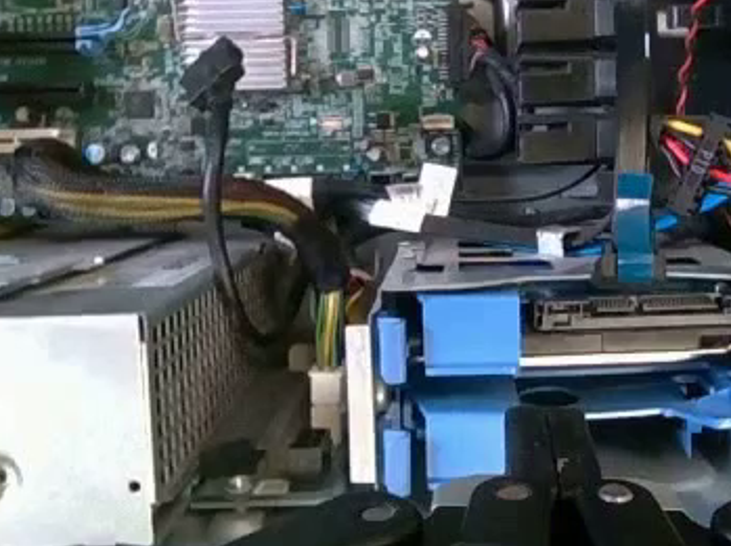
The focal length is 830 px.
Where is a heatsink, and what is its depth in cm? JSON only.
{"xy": [227, 13], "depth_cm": 34.0}
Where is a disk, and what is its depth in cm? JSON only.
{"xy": [637, 312], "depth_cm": 23.1}
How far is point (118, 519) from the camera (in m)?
0.21
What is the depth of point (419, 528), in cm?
10.1
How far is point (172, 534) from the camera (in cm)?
22.6
